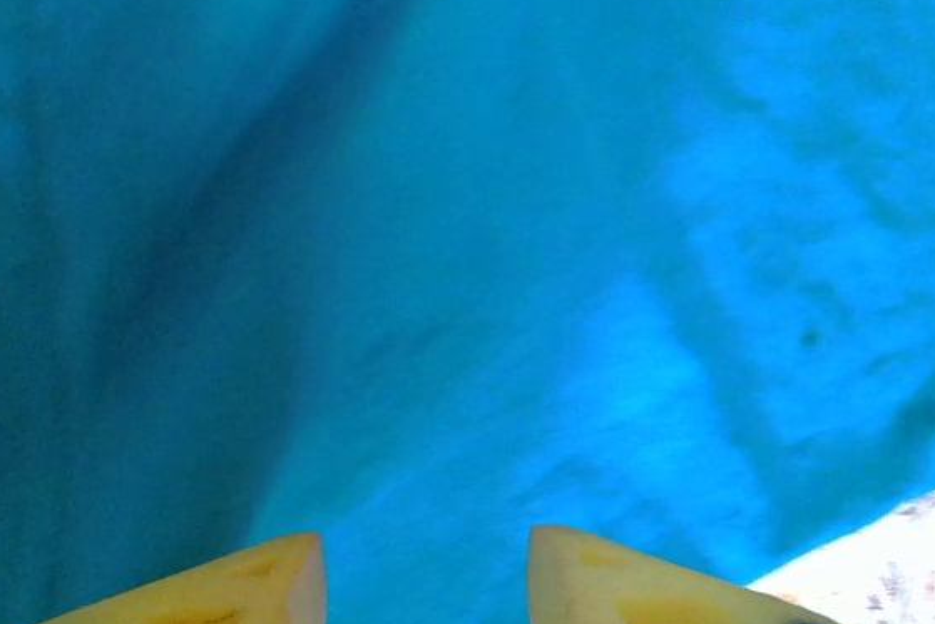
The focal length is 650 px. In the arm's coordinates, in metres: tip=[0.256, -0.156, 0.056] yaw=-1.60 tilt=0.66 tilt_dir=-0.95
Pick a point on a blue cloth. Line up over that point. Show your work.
Blue cloth: at (412, 240)
Going straight down, the gripper lands at: (321, 490)
Error right in the picture: about 0.020 m
Error up in the picture: about 0.049 m
Picture right, in the arm's axes = (cos(yaw), sin(yaw)) = (cos(-1.60), sin(-1.60)) = (-0.029, -1.000)
Picture up, in the arm's axes = (-sin(yaw), cos(yaw)) = (1.000, -0.029)
Move = error right * picture right + error up * picture up = 0.020 * (-0.029, -1.000) + 0.049 * (1.000, -0.029) = (0.048, -0.021) m
Goal = tip + move = (0.256, -0.156) + (0.048, -0.021) = (0.304, -0.177) m
Length of the move = sqrt(0.048^2 + (-0.021)^2) = 0.052 m
Lined up before the move (within 0.02 m)? 0.052 >= 0.02, so no
